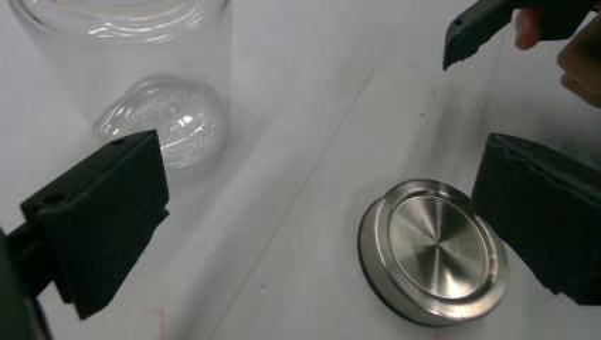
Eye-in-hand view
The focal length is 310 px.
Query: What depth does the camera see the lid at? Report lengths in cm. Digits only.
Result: 15.0
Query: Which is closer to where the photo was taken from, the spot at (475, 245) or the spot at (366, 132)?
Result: spot at (475, 245)
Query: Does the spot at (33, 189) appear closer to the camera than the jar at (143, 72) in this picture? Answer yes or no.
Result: Yes.
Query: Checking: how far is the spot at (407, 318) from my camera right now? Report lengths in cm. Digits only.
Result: 14.5
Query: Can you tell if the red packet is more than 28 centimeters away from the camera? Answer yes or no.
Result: Not in frame.
